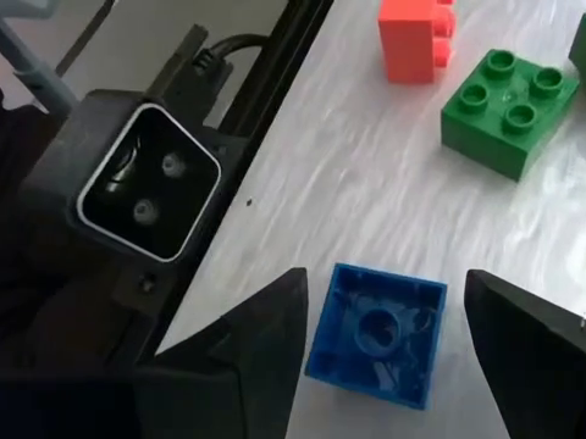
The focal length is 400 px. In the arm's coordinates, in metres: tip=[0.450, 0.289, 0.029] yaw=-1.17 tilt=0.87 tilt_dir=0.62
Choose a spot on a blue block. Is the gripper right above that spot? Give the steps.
Blue block: pixel (375, 334)
Spot straight below the gripper: (387, 286)
Error right in the picture ≈ -0.004 m
Error up in the picture ≈ -0.012 m
Picture right, in the arm's axes = (cos(yaw), sin(yaw)) = (cos(-1.17), sin(-1.17)) = (0.390, -0.921)
Picture up, in the arm's axes = (-sin(yaw), cos(yaw)) = (0.921, 0.390)
Move = error right × picture right + error up × picture up = -0.004 × (0.390, -0.921) + (-0.012) × (0.921, 0.390) = (-0.013, -0.001) m
Target = tip + move = (0.450, 0.289) + (-0.013, -0.001) = (0.437, 0.288) m
Distance to move = √((-0.013)² + (-0.001)²) = 0.013 m
Lined up (within 0.02 m)? 0.013 < 0.02, so yes
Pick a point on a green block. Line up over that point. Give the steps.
Green block: pixel (504, 109)
Spot straight below the gripper: (387, 286)
Error right in the picture ≈ 0.040 m
Error up in the picture ≈ 0.056 m
Picture right, in the arm's axes = (cos(yaw), sin(yaw)) = (cos(-1.17), sin(-1.17)) = (0.390, -0.921)
Picture up, in the arm's axes = (-sin(yaw), cos(yaw)) = (0.921, 0.390)
Move = error right × picture right + error up × picture up = 0.040 × (0.390, -0.921) + 0.056 × (0.921, 0.390) = (0.067, -0.015) m
Target = tip + move = (0.450, 0.289) + (0.067, -0.015) = (0.517, 0.274) m
Distance to move = √(0.067² + (-0.015)²) = 0.069 m
Already lined up (within 0.02 m)? 0.069 ≥ 0.02, so no
